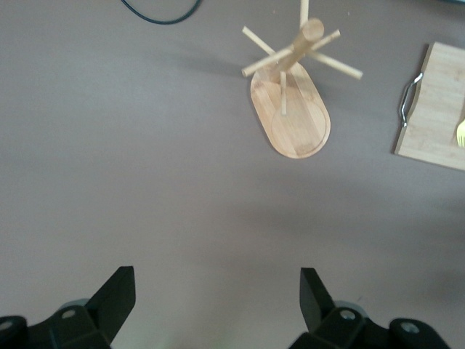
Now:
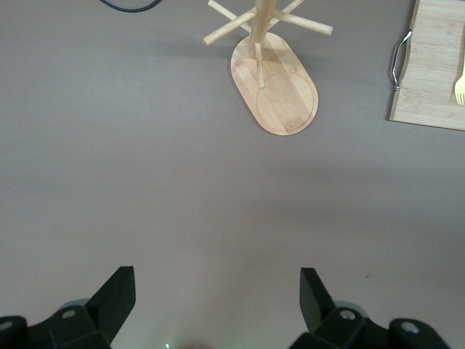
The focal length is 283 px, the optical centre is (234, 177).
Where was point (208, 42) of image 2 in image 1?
[246, 73]
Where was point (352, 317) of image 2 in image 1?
on the gripper
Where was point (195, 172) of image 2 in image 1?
[204, 185]
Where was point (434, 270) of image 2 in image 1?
[421, 299]
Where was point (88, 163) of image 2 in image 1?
[98, 166]
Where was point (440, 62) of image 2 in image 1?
[446, 105]
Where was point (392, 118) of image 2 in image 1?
[397, 152]
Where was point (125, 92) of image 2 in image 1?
[143, 100]
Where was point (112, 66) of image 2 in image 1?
[134, 73]
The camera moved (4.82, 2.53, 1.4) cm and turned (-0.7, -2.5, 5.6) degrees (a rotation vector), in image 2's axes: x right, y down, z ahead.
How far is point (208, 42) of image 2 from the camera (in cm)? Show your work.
Same point in image 1: (246, 73)
Lens distortion: small
Corrected for the turn = (246, 73) rotated by (0.7, 2.5, -5.6) degrees = (248, 68)
Parallax in x = 248 - 208 = 40 px
Pixels from centre = 248 - 234 = 14 px
Depth = (focal length * move right - pixels from centre * move ahead) / parallax = (283 * 4.82 - 14 * 1.4) / 40 = (1364.06 - 19.6) / 40 = 1344.46 / 40 = 33.6 cm
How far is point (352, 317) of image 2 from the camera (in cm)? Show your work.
Same point in image 1: it moves with the camera, so can't triangulate
Depth: about 10.2 cm
